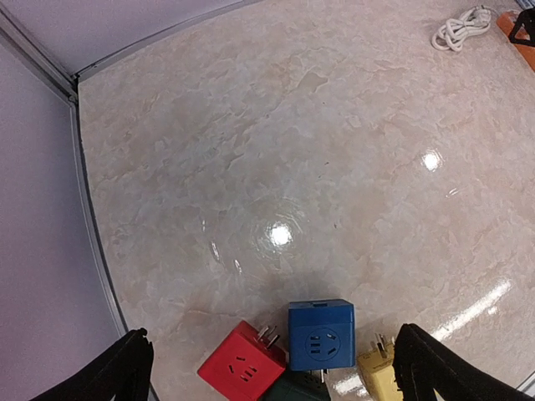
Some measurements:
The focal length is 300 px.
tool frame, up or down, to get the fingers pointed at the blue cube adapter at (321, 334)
Down

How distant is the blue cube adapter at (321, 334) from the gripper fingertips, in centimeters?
Approx. 16.2 centimetres

